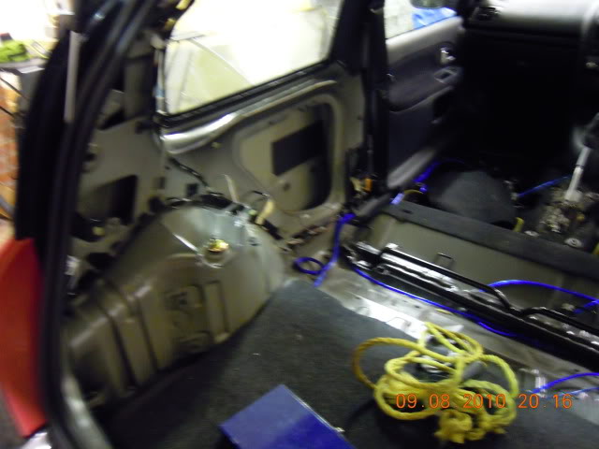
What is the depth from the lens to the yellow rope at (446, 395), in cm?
99.1
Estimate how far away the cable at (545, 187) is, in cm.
212.7
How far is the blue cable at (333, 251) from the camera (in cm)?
148.0
